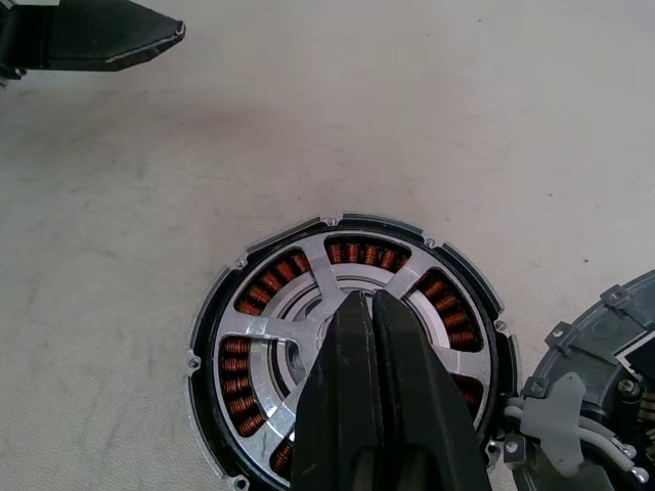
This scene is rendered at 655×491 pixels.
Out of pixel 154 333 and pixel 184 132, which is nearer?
pixel 154 333

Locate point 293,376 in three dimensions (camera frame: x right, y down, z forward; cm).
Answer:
(-0.8, 3.6, 11.1)

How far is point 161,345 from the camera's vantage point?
141mm

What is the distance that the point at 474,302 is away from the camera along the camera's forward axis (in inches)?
4.50

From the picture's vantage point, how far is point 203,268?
15.7cm

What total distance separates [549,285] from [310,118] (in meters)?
0.130

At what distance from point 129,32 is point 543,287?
0.179 metres

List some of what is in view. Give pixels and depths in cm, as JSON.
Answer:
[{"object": "housing", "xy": [209, 400], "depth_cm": 10.8}]

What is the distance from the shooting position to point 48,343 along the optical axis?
0.142 m

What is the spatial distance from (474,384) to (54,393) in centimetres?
13.3

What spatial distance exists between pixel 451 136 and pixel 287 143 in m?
0.077

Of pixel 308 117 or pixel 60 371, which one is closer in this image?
pixel 60 371

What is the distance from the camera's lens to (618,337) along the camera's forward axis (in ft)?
0.301

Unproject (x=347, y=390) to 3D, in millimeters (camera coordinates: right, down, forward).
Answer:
(4, 24, 65)

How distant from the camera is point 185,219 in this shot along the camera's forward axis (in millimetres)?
169

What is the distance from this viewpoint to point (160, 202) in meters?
0.175

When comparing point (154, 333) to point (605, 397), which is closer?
point (605, 397)

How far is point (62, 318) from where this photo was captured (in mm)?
147
